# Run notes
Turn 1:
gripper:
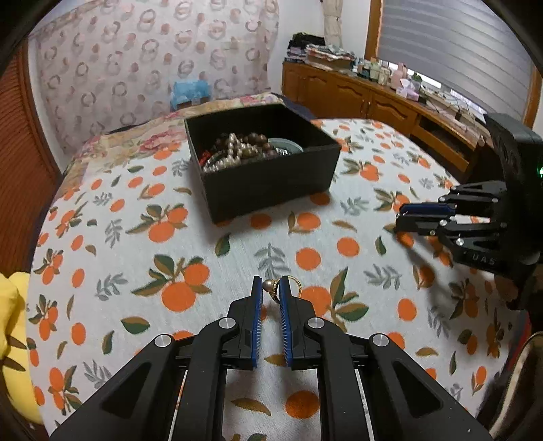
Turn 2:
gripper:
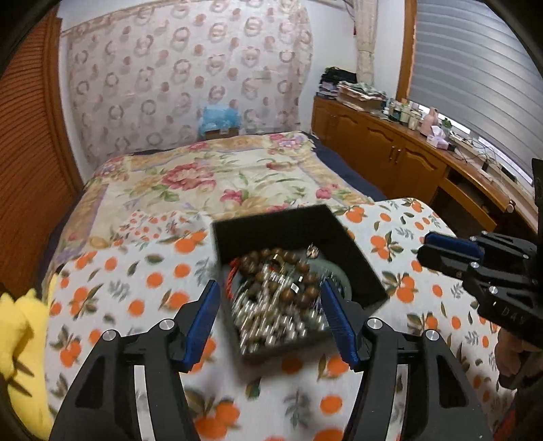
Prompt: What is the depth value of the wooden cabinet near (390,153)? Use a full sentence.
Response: The estimated depth of the wooden cabinet near (390,153) from the camera is 122.8 cm.

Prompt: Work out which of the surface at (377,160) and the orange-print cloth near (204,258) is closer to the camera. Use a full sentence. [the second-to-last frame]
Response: From the camera's viewpoint, the closer of the surface at (377,160) and the orange-print cloth near (204,258) is the orange-print cloth near (204,258).

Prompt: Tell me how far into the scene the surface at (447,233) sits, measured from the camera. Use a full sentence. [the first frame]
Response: Looking through the camera, the surface at (447,233) is about 12.7 cm away.

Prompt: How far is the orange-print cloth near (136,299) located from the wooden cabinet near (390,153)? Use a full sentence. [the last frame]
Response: The actual distance between the orange-print cloth near (136,299) and the wooden cabinet near (390,153) is close to 156.9 cm.

